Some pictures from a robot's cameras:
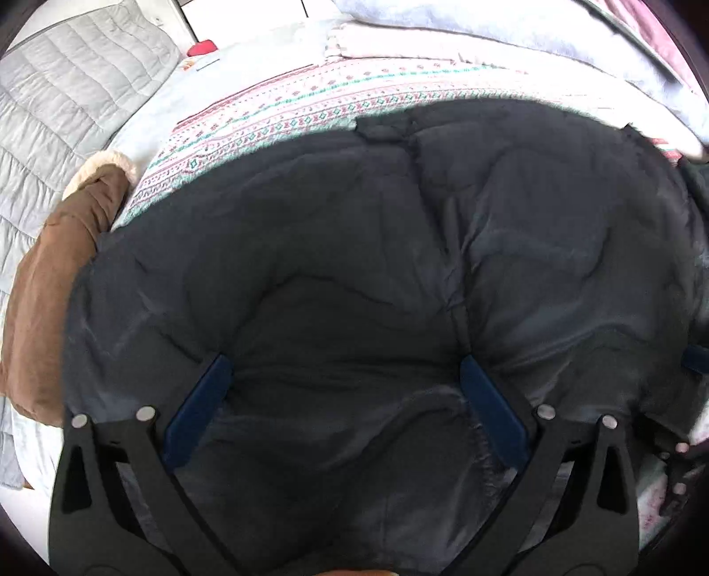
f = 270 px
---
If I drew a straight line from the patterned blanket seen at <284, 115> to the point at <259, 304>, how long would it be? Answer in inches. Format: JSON {"result_in": 11.4}
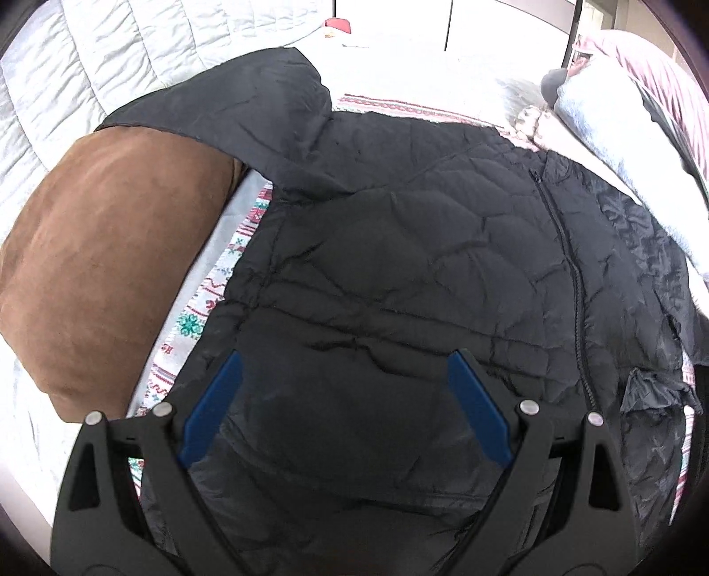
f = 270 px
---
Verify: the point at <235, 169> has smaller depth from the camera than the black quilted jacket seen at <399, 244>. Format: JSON {"result": false}
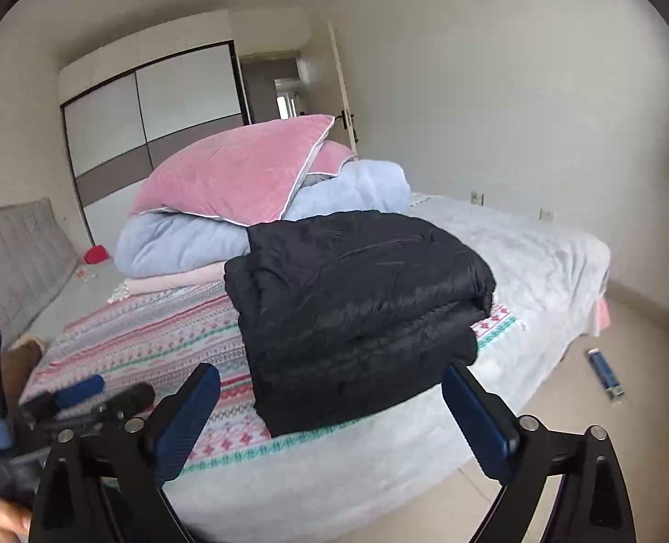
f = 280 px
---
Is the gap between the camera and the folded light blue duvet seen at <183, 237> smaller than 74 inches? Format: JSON {"result": true}
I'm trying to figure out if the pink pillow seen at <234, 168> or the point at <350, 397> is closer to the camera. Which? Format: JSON {"result": "point at <350, 397>"}
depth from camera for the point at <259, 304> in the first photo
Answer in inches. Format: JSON {"result_in": 5.3}
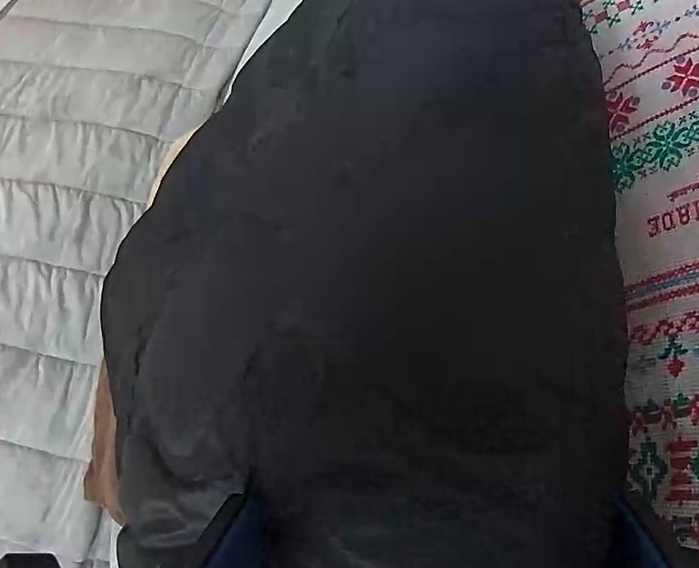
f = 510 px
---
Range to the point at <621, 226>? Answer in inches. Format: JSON {"result_in": 8.1}
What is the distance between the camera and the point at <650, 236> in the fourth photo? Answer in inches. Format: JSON {"result_in": 7.5}
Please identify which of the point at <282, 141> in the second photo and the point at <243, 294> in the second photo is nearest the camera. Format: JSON {"result": "point at <243, 294> in the second photo"}
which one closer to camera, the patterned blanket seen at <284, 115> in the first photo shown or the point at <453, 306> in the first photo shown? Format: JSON {"result": "point at <453, 306> in the first photo shown"}
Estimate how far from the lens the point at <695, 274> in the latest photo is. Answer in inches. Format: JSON {"result_in": 6.6}
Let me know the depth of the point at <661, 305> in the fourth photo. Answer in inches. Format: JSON {"result_in": 7.0}
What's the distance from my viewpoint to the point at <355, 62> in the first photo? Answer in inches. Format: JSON {"result_in": 13.6}
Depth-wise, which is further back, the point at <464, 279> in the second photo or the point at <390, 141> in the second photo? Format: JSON {"result": "point at <390, 141> in the second photo"}
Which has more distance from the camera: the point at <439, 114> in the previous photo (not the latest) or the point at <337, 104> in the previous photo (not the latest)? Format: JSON {"result": "point at <337, 104> in the previous photo (not the latest)"}
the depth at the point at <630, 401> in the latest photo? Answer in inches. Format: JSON {"result_in": 7.0}
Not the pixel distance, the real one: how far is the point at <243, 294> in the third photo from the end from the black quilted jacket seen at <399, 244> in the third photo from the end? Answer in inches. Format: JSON {"result_in": 4.5}
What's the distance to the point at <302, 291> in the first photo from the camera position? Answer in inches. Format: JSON {"result_in": 5.1}
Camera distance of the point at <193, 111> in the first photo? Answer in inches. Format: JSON {"result_in": 17.3}
